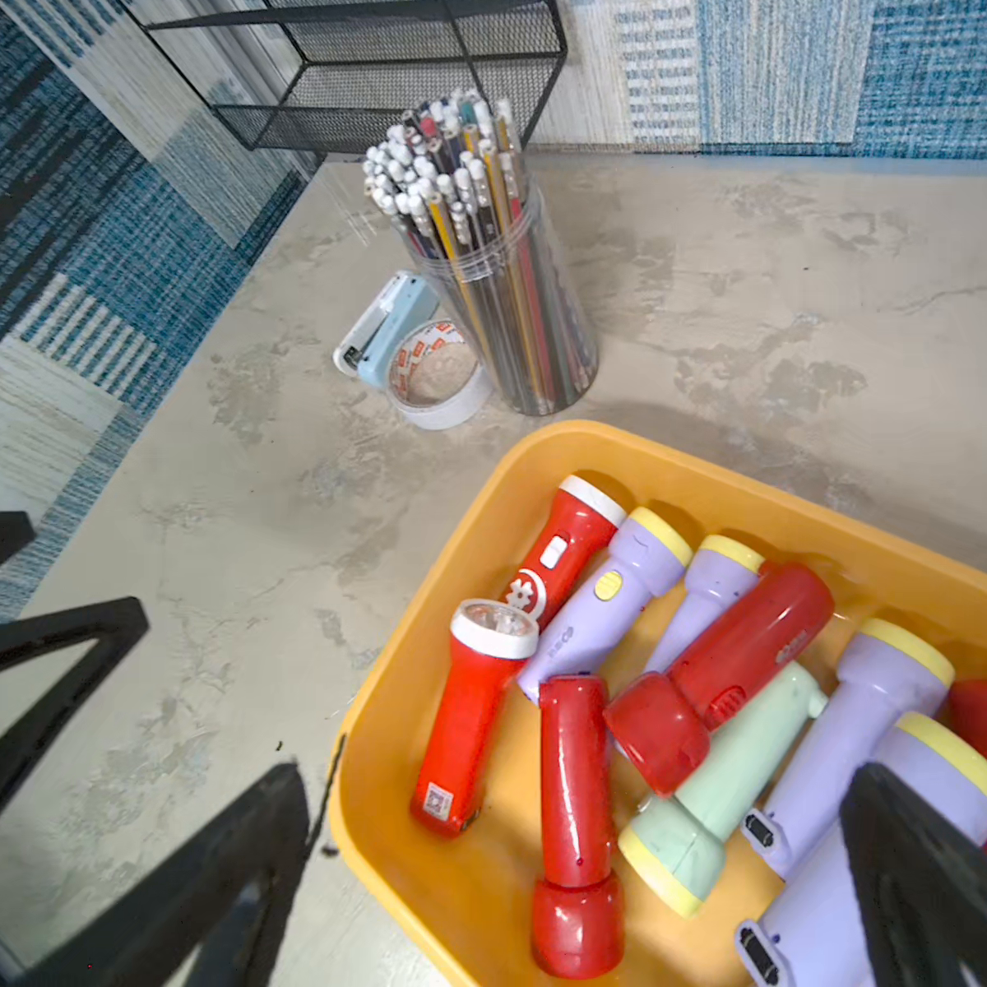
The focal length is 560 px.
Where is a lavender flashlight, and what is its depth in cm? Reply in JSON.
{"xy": [896, 676], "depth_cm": 26.6}
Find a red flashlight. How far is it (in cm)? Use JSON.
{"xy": [672, 707], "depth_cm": 25.2}
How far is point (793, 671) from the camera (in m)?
0.281
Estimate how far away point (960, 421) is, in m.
0.347
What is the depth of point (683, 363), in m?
0.421
